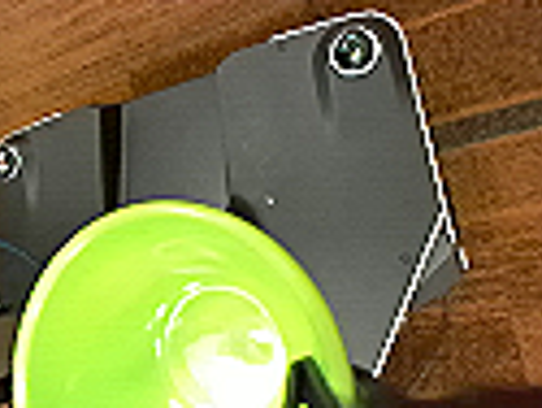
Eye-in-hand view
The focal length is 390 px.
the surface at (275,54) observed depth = 47.5 cm
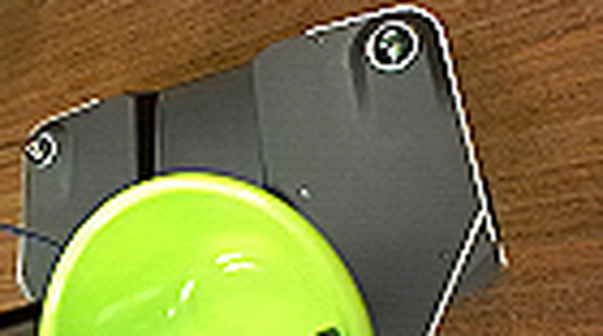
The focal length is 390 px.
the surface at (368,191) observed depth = 42.3 cm
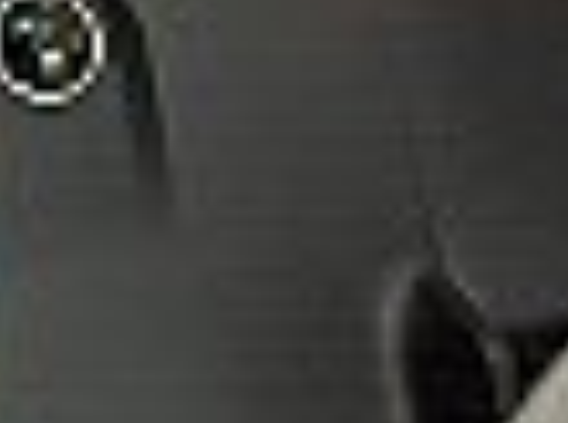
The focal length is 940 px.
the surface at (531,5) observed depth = 57.3 cm
